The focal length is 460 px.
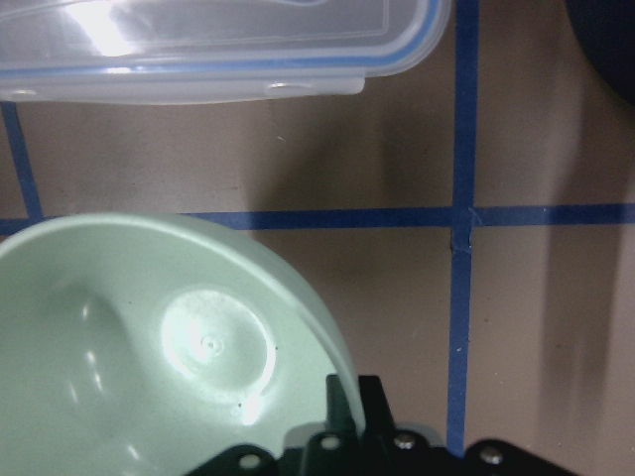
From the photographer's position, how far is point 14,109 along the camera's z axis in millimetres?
248

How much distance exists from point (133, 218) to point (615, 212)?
21.2 centimetres

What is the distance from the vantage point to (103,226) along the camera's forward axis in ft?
0.48

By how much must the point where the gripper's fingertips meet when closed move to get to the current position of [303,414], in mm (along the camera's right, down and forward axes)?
(-18, 10, 17)

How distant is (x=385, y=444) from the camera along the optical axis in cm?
11.3

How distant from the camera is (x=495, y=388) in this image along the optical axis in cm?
25.3

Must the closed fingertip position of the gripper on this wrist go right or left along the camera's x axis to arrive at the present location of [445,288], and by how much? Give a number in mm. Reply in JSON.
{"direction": "right", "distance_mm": 54}

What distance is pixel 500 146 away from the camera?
0.713 feet

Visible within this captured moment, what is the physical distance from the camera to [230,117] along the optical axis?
0.762 ft

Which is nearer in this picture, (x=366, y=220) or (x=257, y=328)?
(x=257, y=328)

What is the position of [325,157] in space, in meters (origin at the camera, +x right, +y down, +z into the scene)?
(0.003, -0.040, 0.231)

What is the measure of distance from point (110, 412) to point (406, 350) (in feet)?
0.49

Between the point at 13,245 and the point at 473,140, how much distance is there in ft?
0.62

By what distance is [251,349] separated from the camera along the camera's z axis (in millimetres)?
188

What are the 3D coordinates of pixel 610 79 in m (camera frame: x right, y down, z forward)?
(0.127, -0.069, 0.200)

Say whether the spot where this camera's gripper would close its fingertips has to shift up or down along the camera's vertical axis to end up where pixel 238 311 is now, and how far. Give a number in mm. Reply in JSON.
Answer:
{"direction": "up", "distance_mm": 28}

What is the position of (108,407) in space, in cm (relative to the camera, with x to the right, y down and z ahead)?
(-8.4, 6.8, 18.4)

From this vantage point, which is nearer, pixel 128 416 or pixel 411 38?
pixel 411 38

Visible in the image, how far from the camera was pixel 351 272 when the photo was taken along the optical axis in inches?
9.66

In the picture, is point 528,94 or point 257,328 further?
point 528,94

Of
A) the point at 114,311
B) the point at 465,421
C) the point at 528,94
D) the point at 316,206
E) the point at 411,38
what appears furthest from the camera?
the point at 465,421

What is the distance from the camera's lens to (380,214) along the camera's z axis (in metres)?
0.23

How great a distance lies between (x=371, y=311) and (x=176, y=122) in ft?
0.47

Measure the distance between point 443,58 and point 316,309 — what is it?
0.14 m

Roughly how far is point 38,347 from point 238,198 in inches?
4.51

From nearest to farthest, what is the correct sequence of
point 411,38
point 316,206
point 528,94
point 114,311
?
point 411,38
point 114,311
point 528,94
point 316,206

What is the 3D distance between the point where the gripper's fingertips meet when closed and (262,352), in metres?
0.05
